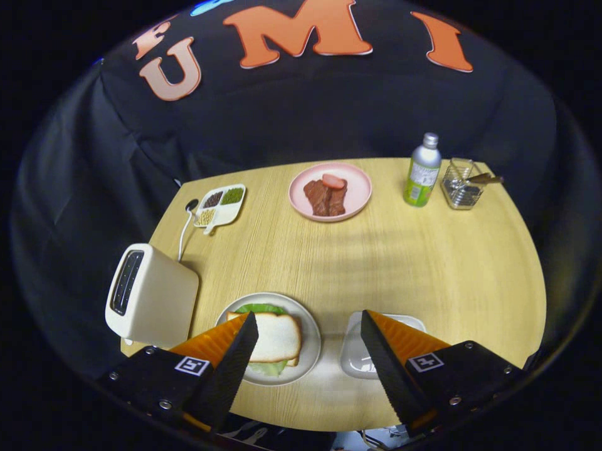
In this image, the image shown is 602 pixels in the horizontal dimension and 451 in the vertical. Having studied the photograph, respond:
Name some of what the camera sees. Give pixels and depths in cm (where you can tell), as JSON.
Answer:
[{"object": "round wooden table", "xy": [403, 263], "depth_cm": 34.8}, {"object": "pink plate", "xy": [359, 188], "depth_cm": 49.4}, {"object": "cream toaster", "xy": [151, 295], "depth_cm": 26.9}, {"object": "leafy greens", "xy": [260, 309], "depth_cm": 33.5}, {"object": "wire holder", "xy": [461, 186]}, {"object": "green bottle", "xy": [422, 172], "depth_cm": 32.8}]

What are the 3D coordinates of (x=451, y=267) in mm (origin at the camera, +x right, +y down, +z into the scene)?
(290, 91, 312)

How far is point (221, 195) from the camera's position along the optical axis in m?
0.595

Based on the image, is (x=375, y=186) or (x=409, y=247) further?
(x=375, y=186)

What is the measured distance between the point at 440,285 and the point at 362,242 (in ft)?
0.612

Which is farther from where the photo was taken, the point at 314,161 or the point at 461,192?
the point at 314,161

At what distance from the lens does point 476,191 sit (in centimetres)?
32.5

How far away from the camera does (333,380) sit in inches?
9.34

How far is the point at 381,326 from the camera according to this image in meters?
0.110

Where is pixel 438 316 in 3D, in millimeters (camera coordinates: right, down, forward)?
(236, 178, 262)

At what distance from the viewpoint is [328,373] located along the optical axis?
24.8cm

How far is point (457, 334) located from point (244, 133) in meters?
0.878

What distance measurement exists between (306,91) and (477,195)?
54.0 cm

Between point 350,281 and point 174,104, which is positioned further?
point 174,104

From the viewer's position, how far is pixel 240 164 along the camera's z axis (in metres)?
0.812

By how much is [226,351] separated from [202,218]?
529 mm

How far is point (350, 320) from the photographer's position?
0.306 meters

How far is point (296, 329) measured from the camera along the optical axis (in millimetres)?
280
